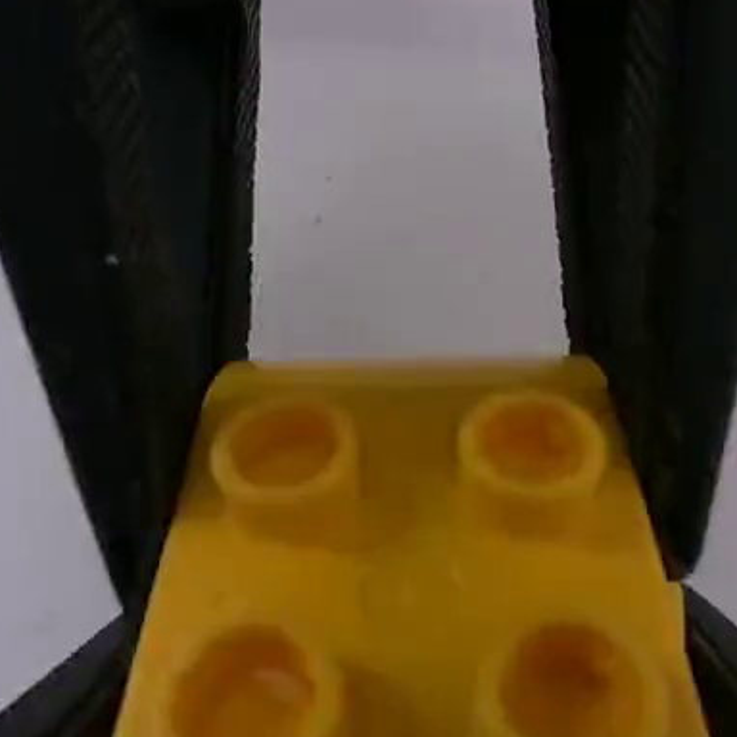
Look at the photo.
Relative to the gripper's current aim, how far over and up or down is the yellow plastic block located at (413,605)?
0.1 cm to the left, 3.6 cm up
